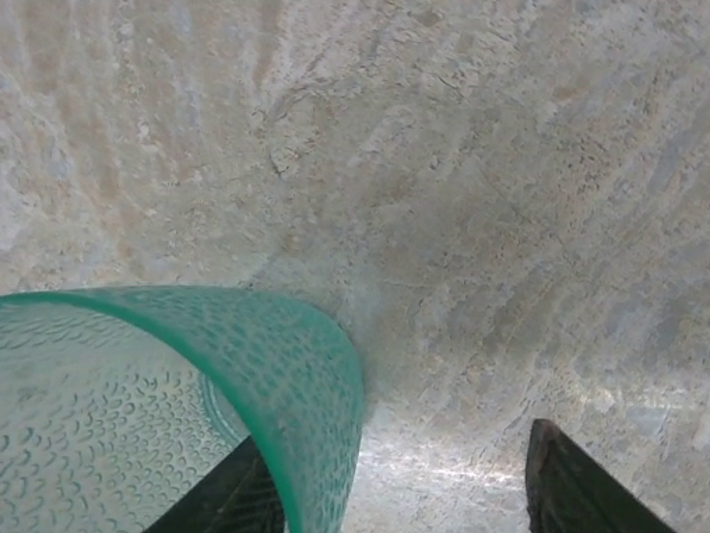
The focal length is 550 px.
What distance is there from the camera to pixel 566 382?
6.20 inches

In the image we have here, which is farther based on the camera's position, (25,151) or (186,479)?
(25,151)

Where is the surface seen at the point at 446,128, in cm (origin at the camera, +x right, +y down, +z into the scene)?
(2.7, -4.1, 16.1)

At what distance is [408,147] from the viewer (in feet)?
0.537

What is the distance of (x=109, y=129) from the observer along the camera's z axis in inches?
7.28

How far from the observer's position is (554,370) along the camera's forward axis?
0.519 ft

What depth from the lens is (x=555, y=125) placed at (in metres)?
0.154

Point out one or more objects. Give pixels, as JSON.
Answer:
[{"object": "teal cup", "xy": [154, 404]}]

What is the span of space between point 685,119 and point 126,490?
17.4cm

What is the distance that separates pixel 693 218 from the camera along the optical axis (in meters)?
0.147

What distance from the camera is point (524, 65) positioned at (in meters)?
0.155

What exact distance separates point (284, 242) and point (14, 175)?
99 millimetres

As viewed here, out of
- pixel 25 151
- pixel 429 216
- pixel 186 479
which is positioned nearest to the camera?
pixel 186 479

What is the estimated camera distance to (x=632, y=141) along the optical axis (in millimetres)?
149

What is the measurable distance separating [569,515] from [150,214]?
156 mm

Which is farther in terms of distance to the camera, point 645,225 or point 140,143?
point 140,143

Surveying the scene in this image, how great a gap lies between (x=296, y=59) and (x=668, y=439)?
0.159 meters

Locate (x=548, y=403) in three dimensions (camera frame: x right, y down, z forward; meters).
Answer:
(0.057, 0.041, 0.159)
